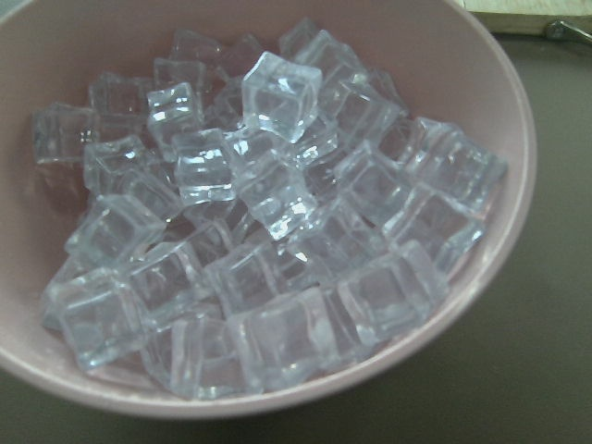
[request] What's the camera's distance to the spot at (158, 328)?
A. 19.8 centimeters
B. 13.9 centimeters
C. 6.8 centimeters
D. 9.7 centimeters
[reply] B
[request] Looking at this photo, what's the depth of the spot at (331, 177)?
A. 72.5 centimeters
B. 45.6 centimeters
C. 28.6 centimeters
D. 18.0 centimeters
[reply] D
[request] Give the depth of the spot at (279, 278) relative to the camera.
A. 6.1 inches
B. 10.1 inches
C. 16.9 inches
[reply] A
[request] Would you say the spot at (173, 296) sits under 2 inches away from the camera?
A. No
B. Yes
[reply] A
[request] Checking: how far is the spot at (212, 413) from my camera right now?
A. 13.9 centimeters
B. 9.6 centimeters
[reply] B
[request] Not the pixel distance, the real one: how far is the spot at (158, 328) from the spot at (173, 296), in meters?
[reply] 0.011 meters.
